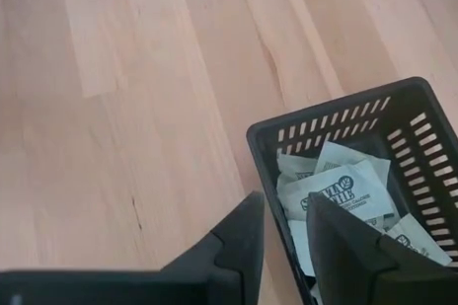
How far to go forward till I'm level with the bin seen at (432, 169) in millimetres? Counting only the direction the gripper points, the bin seen at (432, 169) is ahead of the jaw tips by 86 millimeters.
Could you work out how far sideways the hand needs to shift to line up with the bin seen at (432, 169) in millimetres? The TCP must translate sideways to align with the bin seen at (432, 169), by 99 millimeters right.
